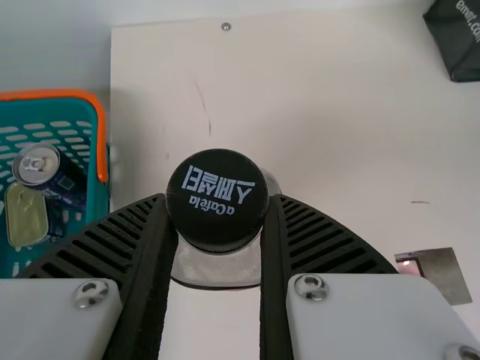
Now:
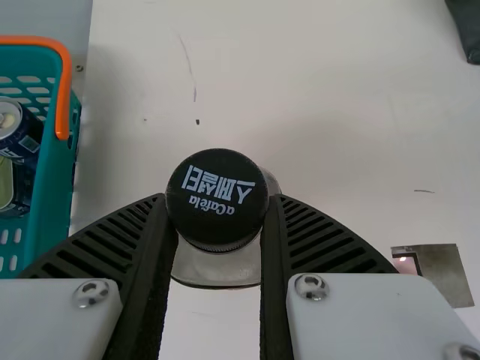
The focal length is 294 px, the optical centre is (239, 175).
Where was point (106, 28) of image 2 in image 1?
[124, 72]
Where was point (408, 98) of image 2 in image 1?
[400, 117]
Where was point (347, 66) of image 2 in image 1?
[343, 91]
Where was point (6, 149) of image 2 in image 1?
[47, 189]
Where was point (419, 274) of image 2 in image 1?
[421, 275]
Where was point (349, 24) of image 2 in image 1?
[342, 52]
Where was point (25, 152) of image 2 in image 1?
[62, 190]
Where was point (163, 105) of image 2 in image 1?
[182, 139]
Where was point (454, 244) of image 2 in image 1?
[451, 248]
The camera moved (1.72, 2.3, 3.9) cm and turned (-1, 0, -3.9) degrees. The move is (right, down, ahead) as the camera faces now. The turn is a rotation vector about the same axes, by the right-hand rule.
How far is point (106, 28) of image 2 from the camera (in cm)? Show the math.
In image 1: (124, 72)
Lens distortion: small
With the camera's turn undone = (124, 72) rotated by (1, 0, 3.9) degrees = (131, 59)
Shift in y = 59 - 28 = 31 px
Pixels from centre = 59 - 175 = -116 px
Depth = (focal length * move down - pixels from centre * move ahead) / shift = (294 * 2.3 - (-116) * 3.9) / 31 = (676.2 - (-452.4)) / 31 = 1128.6 / 31 = 36.4 cm
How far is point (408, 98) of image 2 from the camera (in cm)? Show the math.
In image 1: (400, 117)
Lens distortion: small
With the camera's turn undone = (400, 117) rotated by (1, 0, 3.9) degrees = (404, 123)
Shift in y = 123 - 98 = 25 px
Pixels from centre = 123 - 175 = -52 px
Depth = (focal length * move down - pixels from centre * move ahead) / shift = (294 * 2.3 - (-52) * 3.9) / 25 = (676.2 - (-202.8)) / 25 = 879 / 25 = 35.2 cm
